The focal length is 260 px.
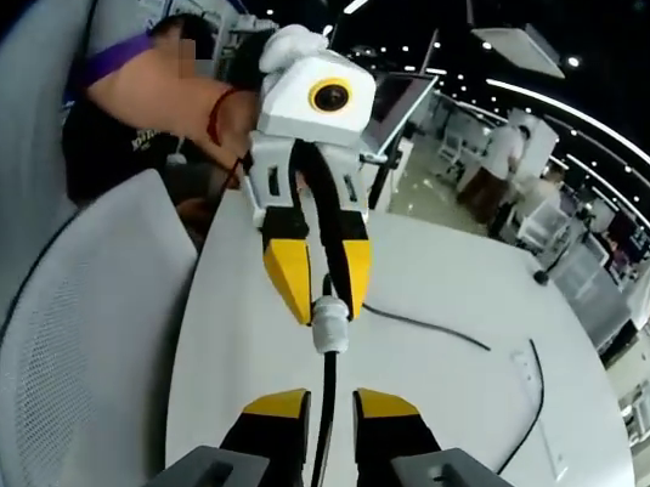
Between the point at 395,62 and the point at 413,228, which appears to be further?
the point at 395,62

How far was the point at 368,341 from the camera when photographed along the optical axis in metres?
0.345

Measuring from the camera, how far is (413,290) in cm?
46.0

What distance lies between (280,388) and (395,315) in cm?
22.2

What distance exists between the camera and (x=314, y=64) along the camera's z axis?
12.8cm

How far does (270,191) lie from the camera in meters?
0.155

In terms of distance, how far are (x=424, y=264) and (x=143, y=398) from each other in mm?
560

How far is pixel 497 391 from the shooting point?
1.015 ft

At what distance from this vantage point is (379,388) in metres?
0.287

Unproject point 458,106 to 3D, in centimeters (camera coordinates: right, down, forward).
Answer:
(268.2, -285.0, 420.8)

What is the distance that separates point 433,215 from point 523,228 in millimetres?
1077

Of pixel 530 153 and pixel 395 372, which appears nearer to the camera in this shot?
pixel 395 372

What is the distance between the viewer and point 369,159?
57.1cm

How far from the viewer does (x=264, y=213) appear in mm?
146

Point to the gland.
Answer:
(332, 322)

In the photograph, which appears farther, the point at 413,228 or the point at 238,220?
the point at 413,228

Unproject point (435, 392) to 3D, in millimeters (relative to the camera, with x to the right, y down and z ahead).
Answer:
(158, 207, 295)

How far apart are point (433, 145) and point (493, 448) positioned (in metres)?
5.240

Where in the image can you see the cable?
(323, 452)
